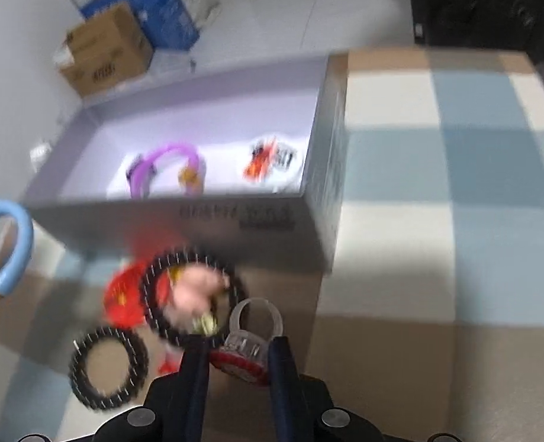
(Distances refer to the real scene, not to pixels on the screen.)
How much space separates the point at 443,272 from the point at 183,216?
0.398ft

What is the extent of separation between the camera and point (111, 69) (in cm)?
101.0

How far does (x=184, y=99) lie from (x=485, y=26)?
0.356 m

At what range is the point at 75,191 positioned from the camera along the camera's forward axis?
0.234m

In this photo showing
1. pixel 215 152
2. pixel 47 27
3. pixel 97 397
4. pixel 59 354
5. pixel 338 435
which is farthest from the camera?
pixel 47 27

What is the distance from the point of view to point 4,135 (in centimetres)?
87.4

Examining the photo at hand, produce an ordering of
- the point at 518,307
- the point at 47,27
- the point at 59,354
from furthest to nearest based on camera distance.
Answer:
the point at 47,27 > the point at 59,354 > the point at 518,307

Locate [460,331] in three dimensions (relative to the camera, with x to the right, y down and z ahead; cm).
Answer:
(8.3, 4.6, 13.8)

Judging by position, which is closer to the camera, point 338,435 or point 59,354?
point 338,435

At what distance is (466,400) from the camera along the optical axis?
120 millimetres

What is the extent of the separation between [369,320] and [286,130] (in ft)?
0.425

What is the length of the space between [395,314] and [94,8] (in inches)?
56.25

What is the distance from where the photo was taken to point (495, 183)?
0.569 ft

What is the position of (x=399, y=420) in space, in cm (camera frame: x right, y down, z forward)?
(5.3, 7.8, 12.5)

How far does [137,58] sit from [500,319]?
1.151m

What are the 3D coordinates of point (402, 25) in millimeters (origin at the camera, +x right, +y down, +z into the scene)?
(454, -668, 1062)

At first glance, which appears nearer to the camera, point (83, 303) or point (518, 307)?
point (518, 307)

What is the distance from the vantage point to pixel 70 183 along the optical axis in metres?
0.230

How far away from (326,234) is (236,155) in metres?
0.104

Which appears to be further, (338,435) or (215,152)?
(215,152)

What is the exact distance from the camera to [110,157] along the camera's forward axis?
0.872ft

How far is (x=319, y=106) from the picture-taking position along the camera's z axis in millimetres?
149

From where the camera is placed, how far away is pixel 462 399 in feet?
0.398
